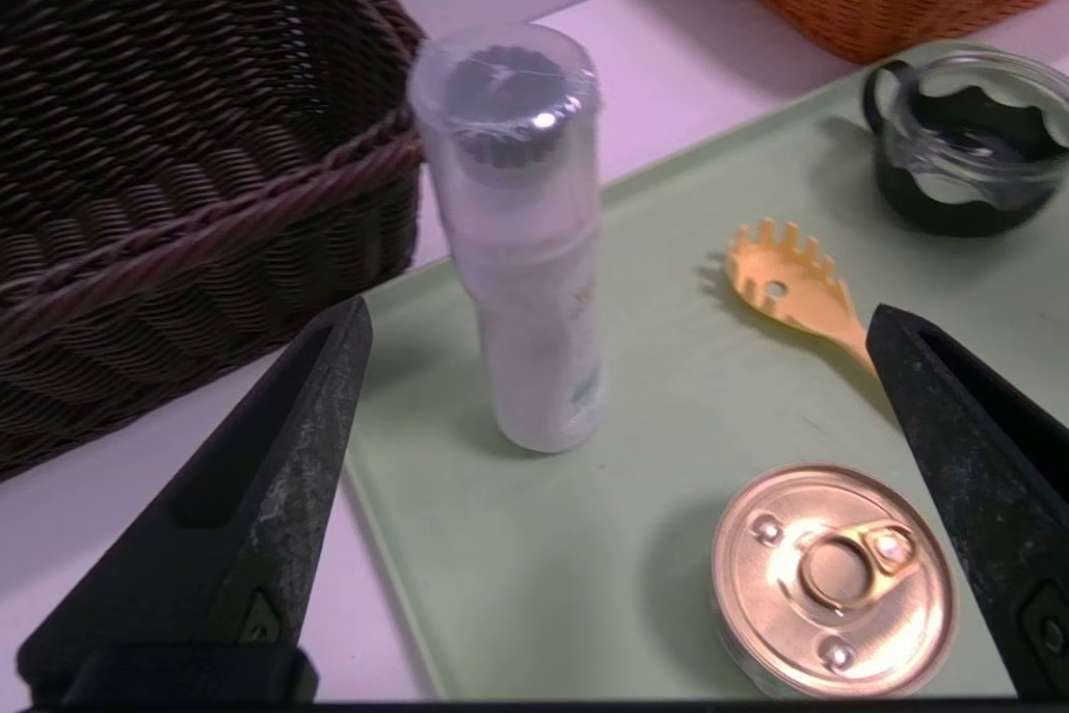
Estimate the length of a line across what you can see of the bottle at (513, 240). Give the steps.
Actual size ≈ 3.8 cm
Opposite edges: (452, 256), (600, 219)
Apparent size = √((600 − 452)² + (256 − 219)²) = 153 px
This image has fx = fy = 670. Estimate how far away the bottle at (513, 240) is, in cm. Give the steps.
Distance = focal length × actual size ÷ apparent size = 670 × 3.8 ÷ 153 = 16.6 cm
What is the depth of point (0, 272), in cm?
31.5
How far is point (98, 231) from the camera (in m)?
0.326
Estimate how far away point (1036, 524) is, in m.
0.078
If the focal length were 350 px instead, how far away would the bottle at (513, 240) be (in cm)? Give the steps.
Distance = focal length × actual size ÷ apparent size = 350 × 3.8 ÷ 153 = 8.7 cm
